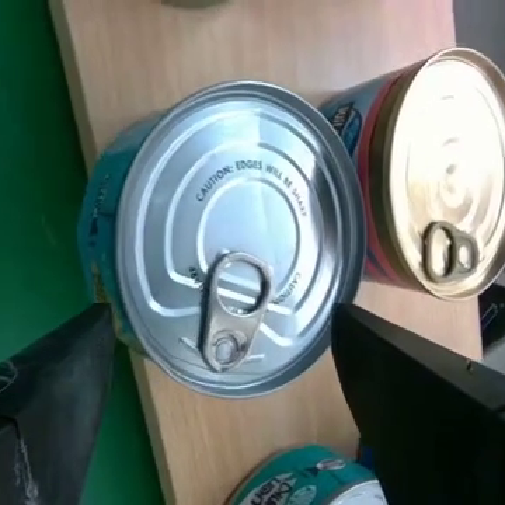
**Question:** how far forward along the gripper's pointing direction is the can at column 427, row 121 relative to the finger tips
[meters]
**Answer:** 0.056 meters.

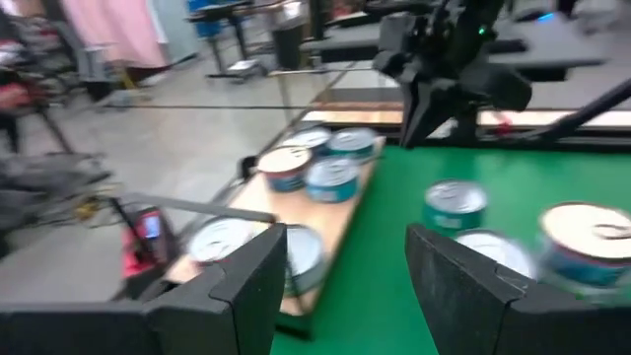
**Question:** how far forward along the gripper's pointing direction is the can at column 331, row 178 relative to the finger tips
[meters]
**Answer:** 0.351 meters.

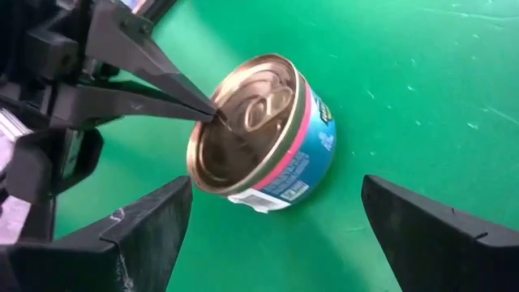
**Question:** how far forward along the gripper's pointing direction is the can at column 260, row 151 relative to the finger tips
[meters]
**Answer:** 0.027 meters.

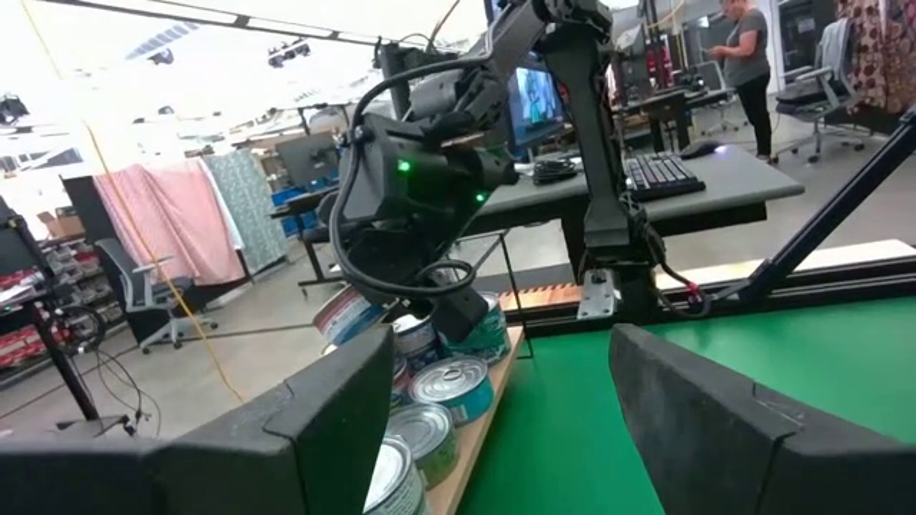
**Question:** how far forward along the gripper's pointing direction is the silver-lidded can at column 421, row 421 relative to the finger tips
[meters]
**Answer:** 0.248 meters.

